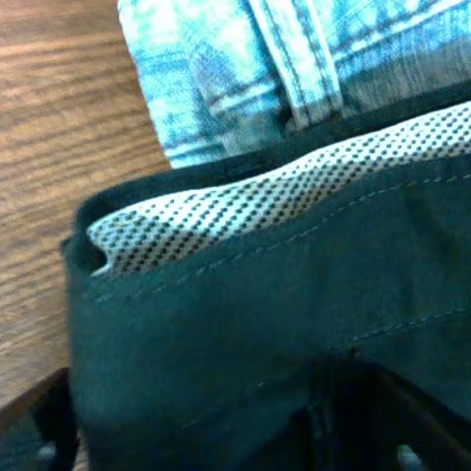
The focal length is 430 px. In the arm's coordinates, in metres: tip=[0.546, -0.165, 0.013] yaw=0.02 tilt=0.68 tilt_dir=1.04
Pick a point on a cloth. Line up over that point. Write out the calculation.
Cloth: pixel (258, 67)
Spot straight below the gripper: (231, 390)
Offset right in the picture ≈ -0.004 m
Offset up in the picture ≈ 0.065 m
Picture right, in the arm's axes = (cos(yaw), sin(yaw)) = (cos(0.02), sin(0.02)) = (1.000, 0.020)
Picture up, in the arm's axes = (-sin(yaw), cos(yaw)) = (-0.020, 1.000)
Move = offset right × picture right + offset up × picture up = -0.004 × (1.000, 0.020) + 0.065 × (-0.020, 1.000) = (-0.005, 0.065) m
New position = tip + move = (0.546, -0.165) + (-0.005, 0.065) = (0.541, -0.100) m
Distance to move = √((-0.005)² + 0.065²) = 0.065 m
Already lined up (within 0.02 m)? 0.065 ≥ 0.02, so no
